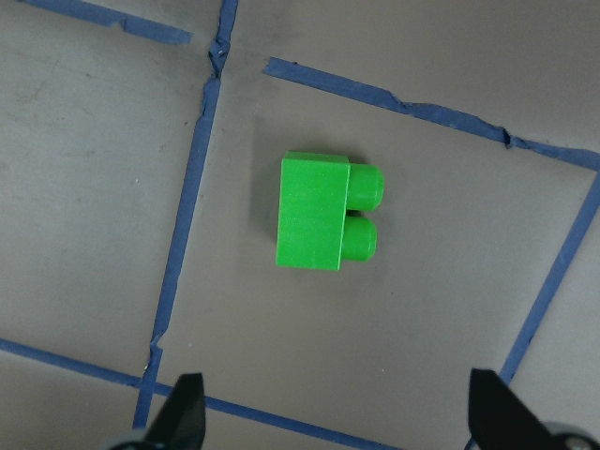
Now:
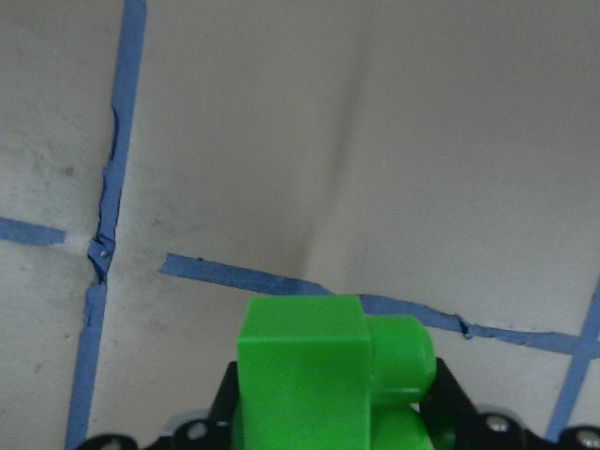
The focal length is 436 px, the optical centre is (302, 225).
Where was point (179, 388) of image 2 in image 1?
[269, 174]
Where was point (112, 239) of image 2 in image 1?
[227, 41]
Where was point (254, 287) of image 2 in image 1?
[336, 90]
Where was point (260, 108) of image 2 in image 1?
out of view
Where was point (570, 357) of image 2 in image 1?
[595, 173]
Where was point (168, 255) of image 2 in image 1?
[270, 58]
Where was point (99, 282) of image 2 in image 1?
[215, 78]
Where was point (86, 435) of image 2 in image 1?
[194, 209]
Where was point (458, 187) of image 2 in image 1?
[516, 11]
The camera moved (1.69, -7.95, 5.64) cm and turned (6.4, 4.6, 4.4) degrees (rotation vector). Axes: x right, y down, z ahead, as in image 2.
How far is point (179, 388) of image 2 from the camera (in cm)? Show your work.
Match in image 1: (269, 174)
Lens distortion: small
With the camera's turn undone = (269, 174) rotated by (-6.4, -4.6, -4.4) degrees = (232, 227)
Shift in y = 227 − 388 = -161 px
Pixels from centre = 227 − 225 = 2 px
Depth = (focal length × move down − pixels from centre × move ahead) / shift = (436 × (-7.95) − 2 × 5.64) / (-161) = (-3466.2 − 11.28) / (-161) = -3477.48 / (-161) = 21.6 cm
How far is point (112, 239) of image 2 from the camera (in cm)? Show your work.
Match in image 1: (227, 41)
Lens distortion: small
With the camera's turn undone = (227, 41) rotated by (-6.4, -4.6, -4.4) degrees = (182, 101)
Shift in y = 101 − 239 = -138 px
Pixels from centre = 101 − 225 = -124 px
Depth = (focal length × move down − pixels from centre × move ahead) / shift = (436 × (-7.95) − (-124) × 5.64) / (-138) = (-3466.2 − (-699.36)) / (-138) = -2766.84 / (-138) = 20.0 cm
